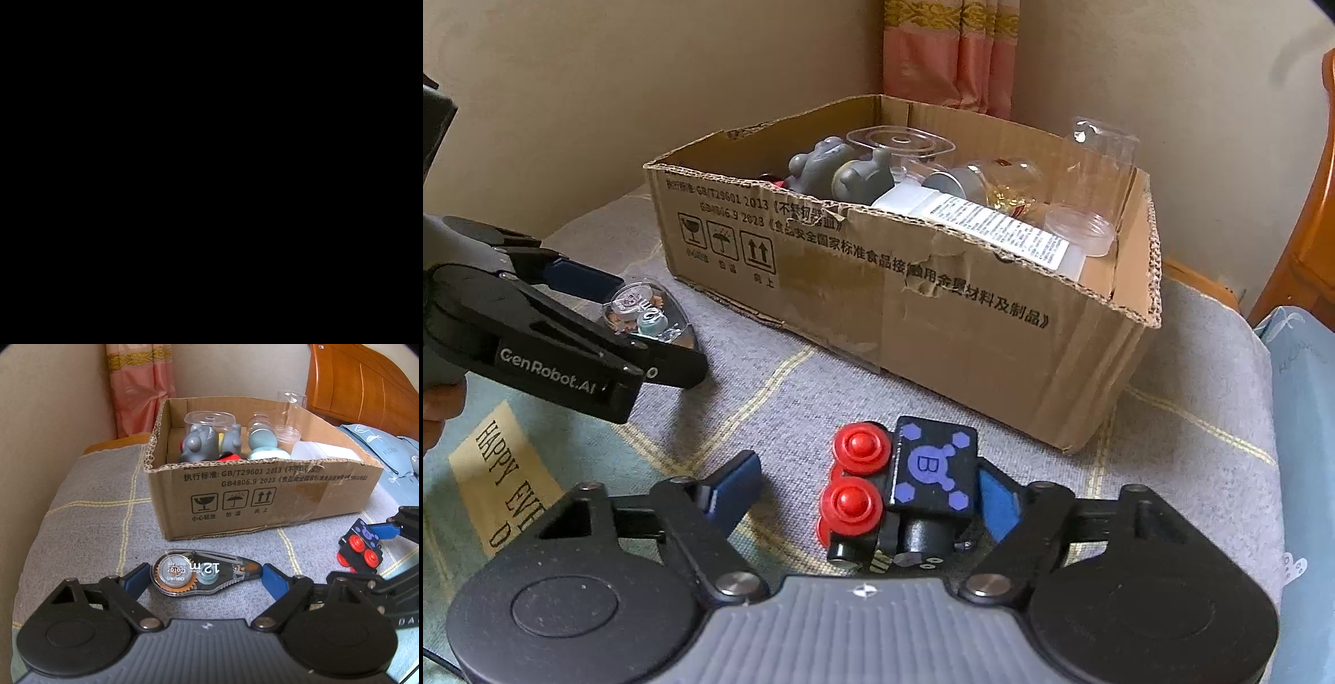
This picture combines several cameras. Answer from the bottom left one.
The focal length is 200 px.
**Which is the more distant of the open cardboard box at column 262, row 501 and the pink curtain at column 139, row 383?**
the pink curtain

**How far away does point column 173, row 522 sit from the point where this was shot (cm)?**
15.5 centimeters

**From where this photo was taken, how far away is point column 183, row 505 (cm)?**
14.4 centimeters

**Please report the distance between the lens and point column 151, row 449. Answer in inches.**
5.4 inches

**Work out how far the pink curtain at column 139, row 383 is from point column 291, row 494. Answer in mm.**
621 millimeters

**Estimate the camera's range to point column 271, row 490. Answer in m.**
0.147 meters

